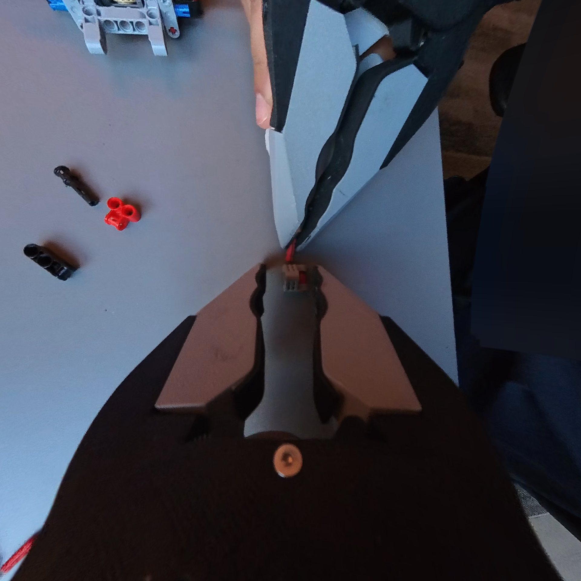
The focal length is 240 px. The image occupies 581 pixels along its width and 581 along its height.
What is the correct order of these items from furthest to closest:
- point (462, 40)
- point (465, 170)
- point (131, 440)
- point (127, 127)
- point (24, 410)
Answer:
point (465, 170) → point (127, 127) → point (24, 410) → point (462, 40) → point (131, 440)

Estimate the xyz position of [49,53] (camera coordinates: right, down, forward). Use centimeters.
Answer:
(-14.2, -13.9, 14.4)

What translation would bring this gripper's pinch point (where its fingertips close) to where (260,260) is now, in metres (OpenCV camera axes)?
(-0.019, -0.005, 0.004)

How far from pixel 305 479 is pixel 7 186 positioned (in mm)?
203

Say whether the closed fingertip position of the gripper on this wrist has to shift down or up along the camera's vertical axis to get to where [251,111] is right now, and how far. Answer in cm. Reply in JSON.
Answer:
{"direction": "up", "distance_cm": 10.5}

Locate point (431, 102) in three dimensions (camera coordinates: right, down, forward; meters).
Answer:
(0.068, -0.091, 0.117)

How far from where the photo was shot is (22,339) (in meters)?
0.129

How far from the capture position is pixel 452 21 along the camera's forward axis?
3.80 inches

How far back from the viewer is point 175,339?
0.083m

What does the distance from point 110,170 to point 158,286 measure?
7.5cm

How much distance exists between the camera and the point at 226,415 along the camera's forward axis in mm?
67

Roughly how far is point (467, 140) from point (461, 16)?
4.329 feet

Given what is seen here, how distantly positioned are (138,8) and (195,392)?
0.681ft

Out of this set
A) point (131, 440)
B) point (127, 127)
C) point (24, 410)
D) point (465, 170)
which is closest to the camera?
point (131, 440)

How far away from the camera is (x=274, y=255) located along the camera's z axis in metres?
0.158

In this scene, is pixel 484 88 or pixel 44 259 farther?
pixel 484 88

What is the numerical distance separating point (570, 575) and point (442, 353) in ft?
5.501

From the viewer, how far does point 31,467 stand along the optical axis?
4.92 inches

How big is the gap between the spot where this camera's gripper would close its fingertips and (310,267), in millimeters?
16

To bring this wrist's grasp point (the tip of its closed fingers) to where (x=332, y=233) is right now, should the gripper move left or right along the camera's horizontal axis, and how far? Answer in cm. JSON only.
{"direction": "right", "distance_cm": 2.9}

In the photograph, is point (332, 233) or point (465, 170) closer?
point (332, 233)

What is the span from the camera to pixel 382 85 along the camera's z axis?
4.17 inches

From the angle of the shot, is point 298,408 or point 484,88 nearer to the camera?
point 298,408

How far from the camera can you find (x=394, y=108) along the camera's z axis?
0.372 feet

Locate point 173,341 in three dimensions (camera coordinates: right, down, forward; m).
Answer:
(-0.039, 0.017, 0.083)

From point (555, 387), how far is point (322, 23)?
0.236m

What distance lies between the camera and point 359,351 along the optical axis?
79 mm
